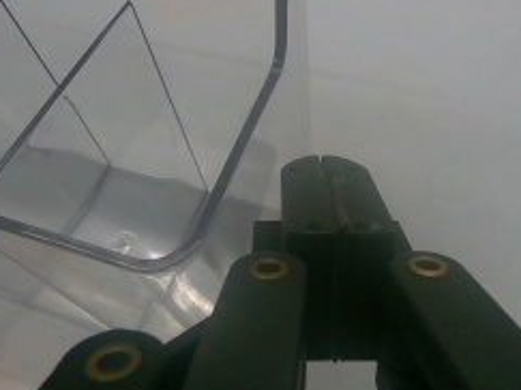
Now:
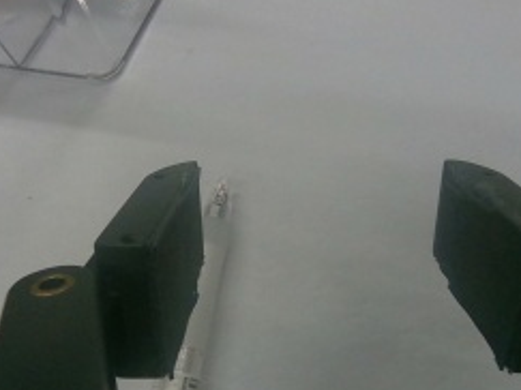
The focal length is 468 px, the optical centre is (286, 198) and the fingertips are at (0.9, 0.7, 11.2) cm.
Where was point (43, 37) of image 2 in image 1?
[144, 318]
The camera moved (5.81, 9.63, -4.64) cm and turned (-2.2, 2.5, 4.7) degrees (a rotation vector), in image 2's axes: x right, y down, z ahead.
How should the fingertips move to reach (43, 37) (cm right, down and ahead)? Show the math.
In image 1: (144, 318)
Lens distortion: small
Without the rotation = (144, 318) rotated by (2.2, -2.5, -4.7) degrees = (133, 313)
Shift in y = 313 - 37 = 276 px
Pixels from centre = 313 - 198 = 115 px
Depth = (focal length · move down - pixels from centre · move ahead) / shift = (468 · 9.63 - 115 · (-4.64)) / 276 = (4506.84 - (-533.6)) / 276 = 5040.44 / 276 = 18.3 cm
Right of the camera = (x - centre x) · depth / focal length = (43 - 286) · 18.3 / 468 = -9.5 cm
Down from the camera = (y - centre y) · depth / focal length = (37 - 198) · 18.3 / 468 = -6.3 cm
From the fingertips = (right, down, depth) - fingertips = (-9.5, -6.3, 18.3) - (0.9, 0.7, 11.2) = (-10.4, -7.0, 7.1) cm
Between the fingers? no
